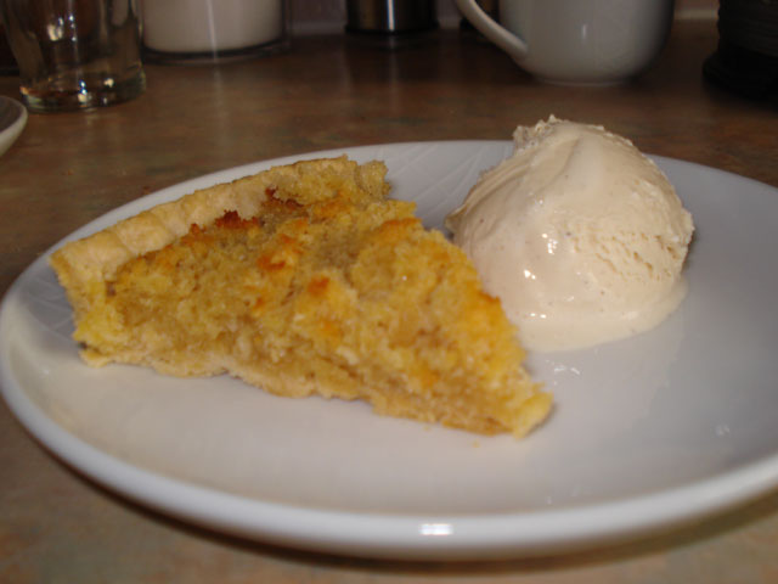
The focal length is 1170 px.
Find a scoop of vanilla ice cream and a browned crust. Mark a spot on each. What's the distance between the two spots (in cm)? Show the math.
Scoop of vanilla ice cream: pixel (575, 237), depth ≈ 28.2 cm
Browned crust: pixel (178, 222), depth ≈ 30.0 cm
Gap across the image ≈ 9.9 cm
Depth gap = 30.0 − 28.2 = 1.8 cm
Straight-line distance = √(gap across the image² + depth gap²) = √(9.9² + 1.8²) = 10.1 cm
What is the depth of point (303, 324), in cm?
25.4
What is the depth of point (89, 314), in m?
0.26
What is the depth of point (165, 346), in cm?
26.4
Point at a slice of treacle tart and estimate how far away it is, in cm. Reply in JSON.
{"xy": [303, 299], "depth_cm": 25.5}
